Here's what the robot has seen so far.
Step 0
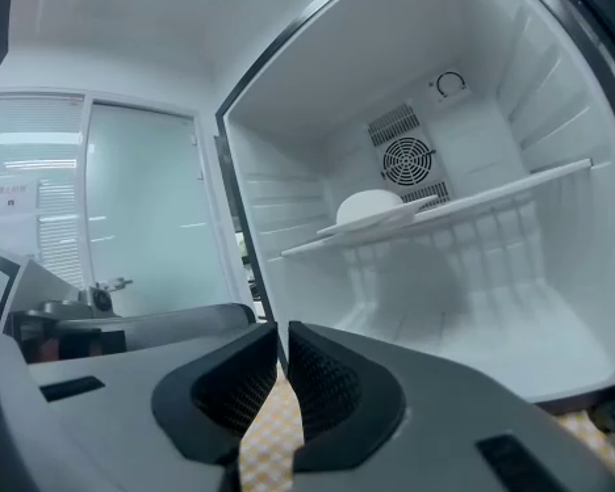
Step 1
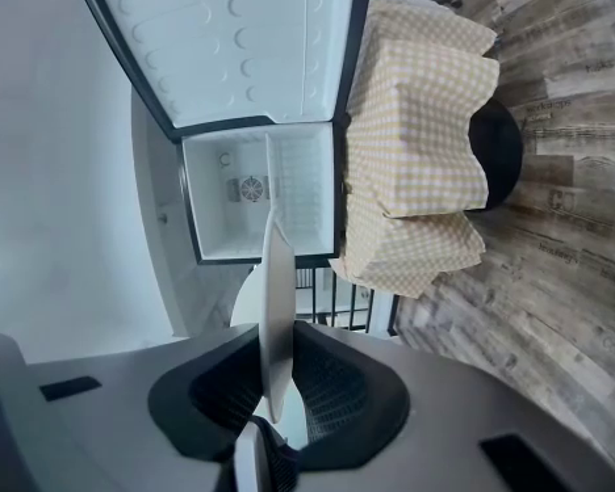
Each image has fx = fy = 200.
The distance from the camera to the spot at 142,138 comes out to one thousand one hundred sixty-nine millimetres.
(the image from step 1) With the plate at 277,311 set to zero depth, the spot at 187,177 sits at three hundred sixty-four millimetres.
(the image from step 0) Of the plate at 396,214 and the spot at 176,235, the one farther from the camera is the spot at 176,235.
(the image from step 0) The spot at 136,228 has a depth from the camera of nine hundred sixty-three millimetres.
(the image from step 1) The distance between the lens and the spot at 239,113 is three hundred sixty-nine millimetres.
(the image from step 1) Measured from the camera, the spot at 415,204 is three hundred twenty-four millimetres away.
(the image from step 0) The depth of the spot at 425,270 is three hundred twenty-six millimetres.
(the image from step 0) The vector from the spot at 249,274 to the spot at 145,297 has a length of seven hundred ninety-five millimetres.
